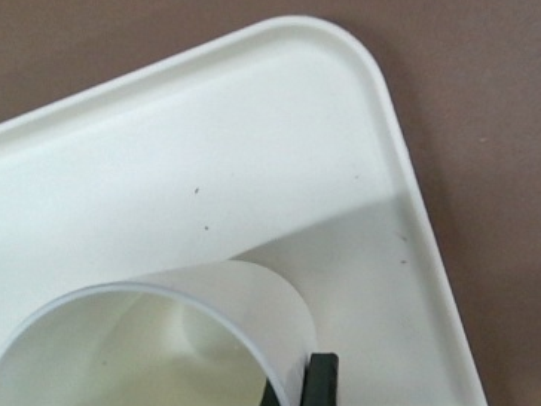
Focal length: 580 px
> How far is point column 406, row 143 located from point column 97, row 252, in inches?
Roughly 5.0 in in a straight line.
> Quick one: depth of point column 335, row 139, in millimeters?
Point column 335, row 139 sits about 200 mm away.
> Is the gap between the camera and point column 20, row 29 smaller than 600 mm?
yes
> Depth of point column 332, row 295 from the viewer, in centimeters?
Approximately 20.6 cm.
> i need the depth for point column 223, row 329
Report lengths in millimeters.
The camera is 212 mm from point column 223, row 329.
